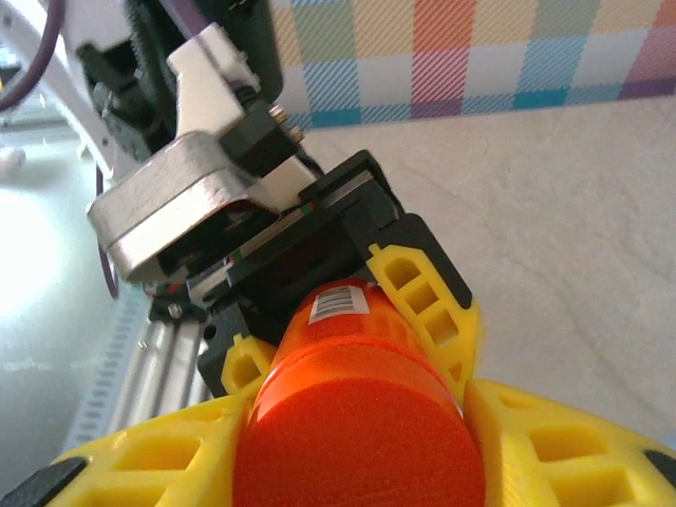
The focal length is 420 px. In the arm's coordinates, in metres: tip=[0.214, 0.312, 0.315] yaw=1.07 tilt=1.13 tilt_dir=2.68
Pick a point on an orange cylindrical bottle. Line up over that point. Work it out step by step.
Orange cylindrical bottle: at (355, 425)
Where the gripper would land: (339, 411)
Error right in the picture ≈ 0.005 m
Error up in the picture ≈ -0.011 m
Picture right, in the arm's axes = (cos(yaw), sin(yaw)) = (cos(1.07), sin(1.07)) = (0.480, 0.877)
Picture up, in the arm's axes = (-sin(yaw), cos(yaw)) = (-0.877, 0.480)
Move = error right × picture right + error up × picture up = 0.005 × (0.480, 0.877) + (-0.011) × (-0.877, 0.480) = (0.012, -0.001) m
Target = tip + move = (0.214, 0.312) + (0.012, -0.001) = (0.226, 0.311) m
Distance to move = √(0.012² + (-0.001)²) = 0.012 m
Lined up before moving (within 0.02 m)? 0.012 < 0.02, so yes
